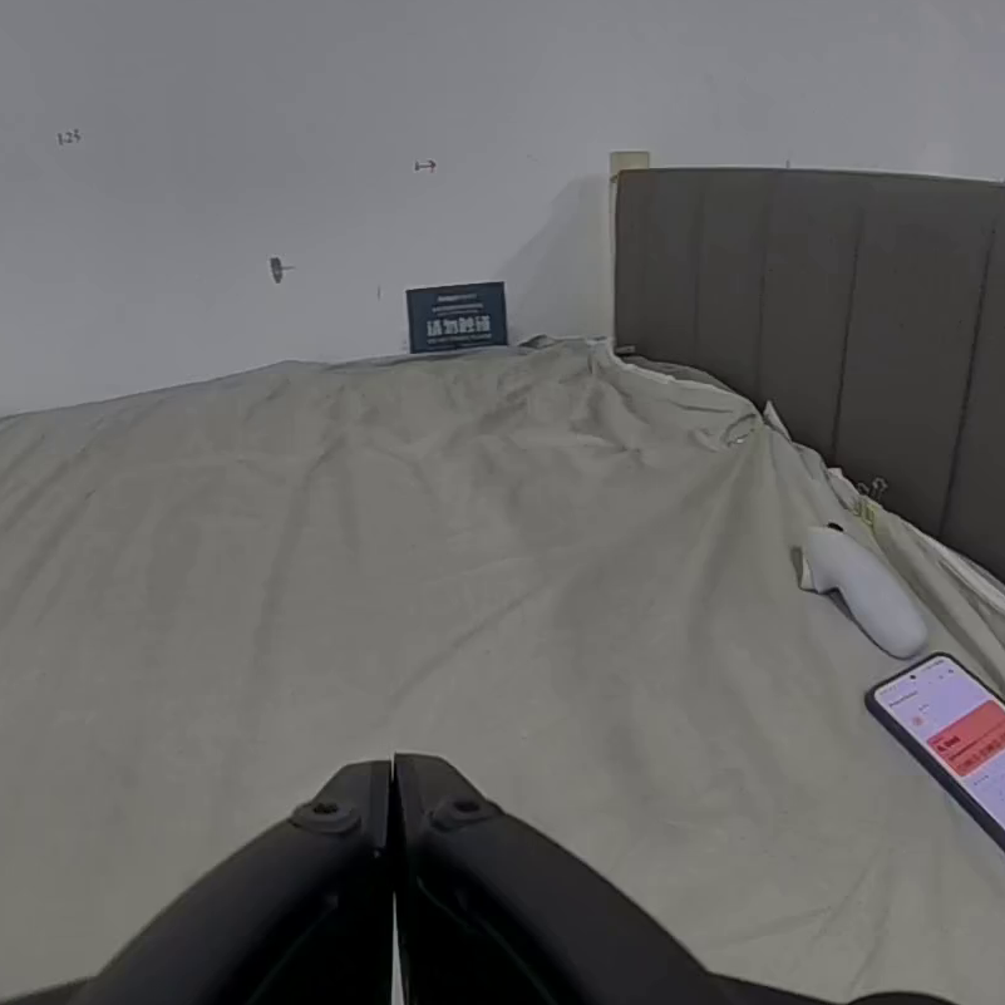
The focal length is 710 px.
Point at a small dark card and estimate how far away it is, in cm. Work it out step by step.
Pixel: (444, 316)
Opposite edges: (409, 320), (504, 314)
Size in pixels = sqrt((504 - 409)^2 + (320 - 314)^2) = 95 px
Actual size: about 17.2 cm
Distance from the camera = focal length * actual size / size in pixels = 710 * 17.2 / 95 = 128.5 cm
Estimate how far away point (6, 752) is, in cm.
39.0
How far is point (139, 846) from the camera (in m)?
0.331
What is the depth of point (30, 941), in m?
0.268
